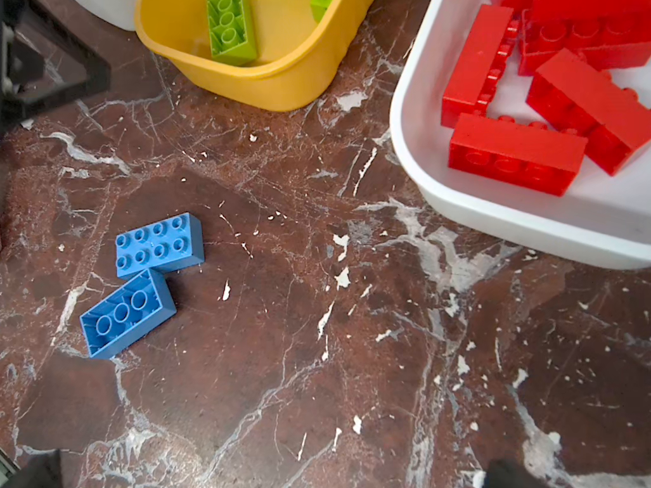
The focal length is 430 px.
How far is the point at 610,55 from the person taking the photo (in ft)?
0.864

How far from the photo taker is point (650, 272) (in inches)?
9.85

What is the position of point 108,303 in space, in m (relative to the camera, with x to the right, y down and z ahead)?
(-0.160, 0.041, 0.296)

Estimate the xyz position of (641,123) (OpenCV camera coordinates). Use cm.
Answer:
(15.5, -5.6, 23.7)

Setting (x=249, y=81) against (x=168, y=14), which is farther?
(x=168, y=14)

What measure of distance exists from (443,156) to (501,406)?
140 mm

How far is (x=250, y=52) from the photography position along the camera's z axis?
328mm

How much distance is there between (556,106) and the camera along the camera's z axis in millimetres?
262

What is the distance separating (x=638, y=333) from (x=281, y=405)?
0.194 metres

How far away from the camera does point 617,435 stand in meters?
0.234

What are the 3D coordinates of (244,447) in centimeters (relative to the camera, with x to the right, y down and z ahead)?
(-5.3, 12.0, 26.8)

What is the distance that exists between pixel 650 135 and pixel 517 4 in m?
0.109

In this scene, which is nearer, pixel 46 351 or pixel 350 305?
pixel 350 305

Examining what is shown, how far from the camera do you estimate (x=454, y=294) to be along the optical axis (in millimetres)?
267

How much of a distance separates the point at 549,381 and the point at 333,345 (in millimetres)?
116

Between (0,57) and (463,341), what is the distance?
0.271 meters

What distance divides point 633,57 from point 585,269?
115mm

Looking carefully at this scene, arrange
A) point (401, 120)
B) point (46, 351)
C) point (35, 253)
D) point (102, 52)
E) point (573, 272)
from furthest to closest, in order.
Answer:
point (102, 52) > point (35, 253) > point (46, 351) > point (573, 272) > point (401, 120)

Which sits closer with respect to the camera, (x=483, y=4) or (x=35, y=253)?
(x=483, y=4)

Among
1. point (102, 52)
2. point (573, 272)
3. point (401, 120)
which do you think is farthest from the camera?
point (102, 52)

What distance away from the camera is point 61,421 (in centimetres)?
30.0

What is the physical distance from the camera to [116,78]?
0.381 m

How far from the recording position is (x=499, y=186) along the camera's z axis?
0.274 meters
